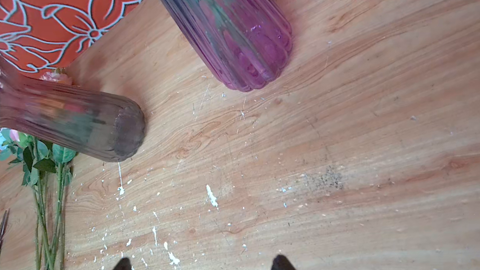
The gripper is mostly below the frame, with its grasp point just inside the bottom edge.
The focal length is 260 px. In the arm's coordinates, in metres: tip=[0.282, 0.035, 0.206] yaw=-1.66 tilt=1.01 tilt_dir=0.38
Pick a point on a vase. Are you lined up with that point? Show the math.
Vase: pixel (95, 122)
Where the gripper would land if lowered vertically: (320, 247)
Error right in the picture ≈ -0.257 m
Error up in the picture ≈ 0.150 m
Picture right, in the arm's axes = (cos(yaw), sin(yaw)) = (cos(-1.66), sin(-1.66)) = (-0.089, -0.996)
Picture up, in the arm's axes = (-sin(yaw), cos(yaw)) = (0.996, -0.089)
Move = error right × picture right + error up × picture up = -0.257 × (-0.089, -0.996) + 0.150 × (0.996, -0.089) = (0.172, 0.243) m
Target = tip + move = (0.282, 0.035) + (0.172, 0.243) = (0.454, 0.278) m
Length of the move = √(0.172² + 0.243²) = 0.298 m
Lined up (within 0.02 m)? 0.298 ≥ 0.02, so no
